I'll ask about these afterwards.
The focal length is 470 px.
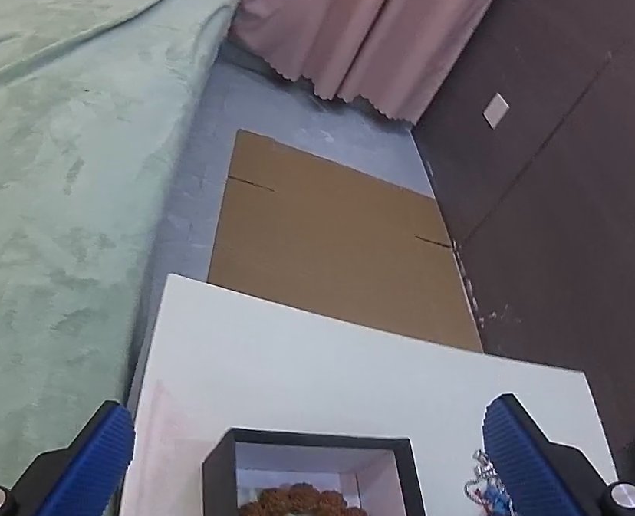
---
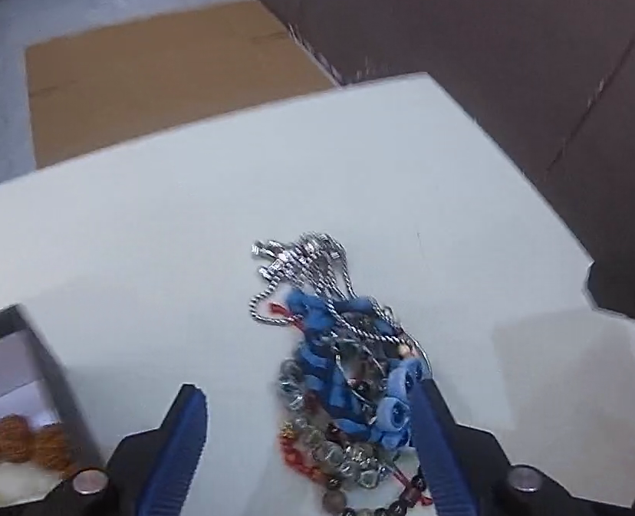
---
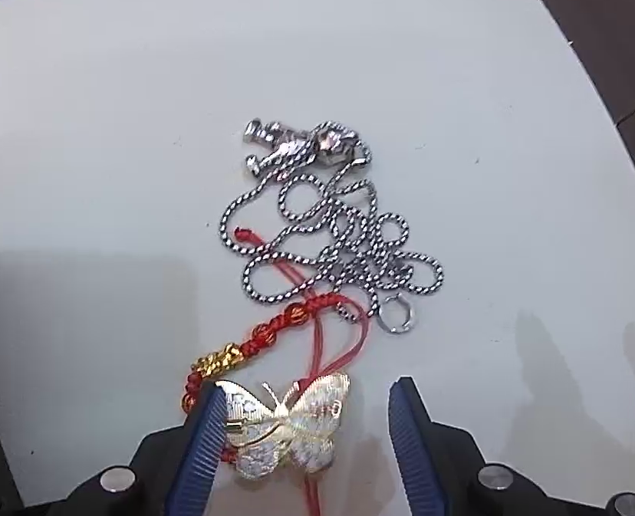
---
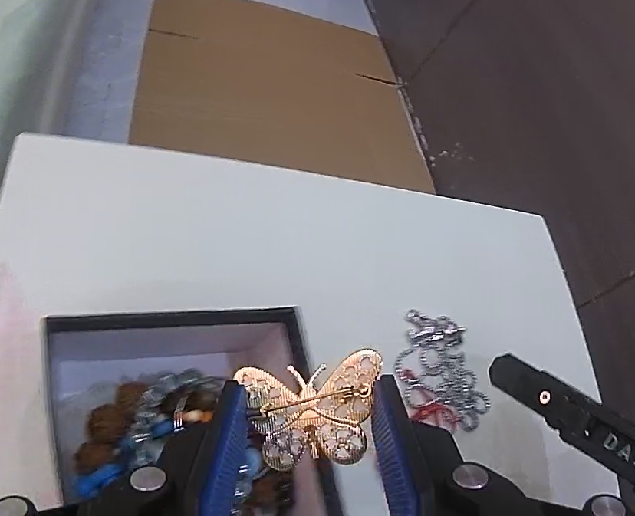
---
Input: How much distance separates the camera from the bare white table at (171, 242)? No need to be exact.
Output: 10 in
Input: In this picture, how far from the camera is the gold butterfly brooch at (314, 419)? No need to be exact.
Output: 5 in
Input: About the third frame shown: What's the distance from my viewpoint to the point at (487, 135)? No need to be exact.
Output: 7 in
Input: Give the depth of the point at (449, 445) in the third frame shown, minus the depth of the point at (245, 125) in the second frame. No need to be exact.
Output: -8 in
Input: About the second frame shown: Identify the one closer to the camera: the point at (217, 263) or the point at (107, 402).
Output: the point at (107, 402)
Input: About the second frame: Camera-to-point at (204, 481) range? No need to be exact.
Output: 7 in
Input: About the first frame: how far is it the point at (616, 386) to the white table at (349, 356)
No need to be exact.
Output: 27 in
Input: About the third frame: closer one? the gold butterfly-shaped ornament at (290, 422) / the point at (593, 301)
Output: the gold butterfly-shaped ornament at (290, 422)
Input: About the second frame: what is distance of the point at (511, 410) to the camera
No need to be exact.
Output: 8 in
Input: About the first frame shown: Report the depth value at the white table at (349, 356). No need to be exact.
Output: 14 in
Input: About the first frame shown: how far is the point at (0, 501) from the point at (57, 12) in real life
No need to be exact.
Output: 27 in
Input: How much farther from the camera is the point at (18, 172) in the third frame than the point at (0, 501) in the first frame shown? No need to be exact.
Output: 3 in
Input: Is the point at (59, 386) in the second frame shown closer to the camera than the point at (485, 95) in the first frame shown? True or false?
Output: true
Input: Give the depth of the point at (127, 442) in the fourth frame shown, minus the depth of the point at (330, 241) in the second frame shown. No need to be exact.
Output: -3 in
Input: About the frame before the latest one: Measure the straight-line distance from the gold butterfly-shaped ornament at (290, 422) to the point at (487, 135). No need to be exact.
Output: 6 in
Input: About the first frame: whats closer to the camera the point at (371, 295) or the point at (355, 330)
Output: the point at (355, 330)
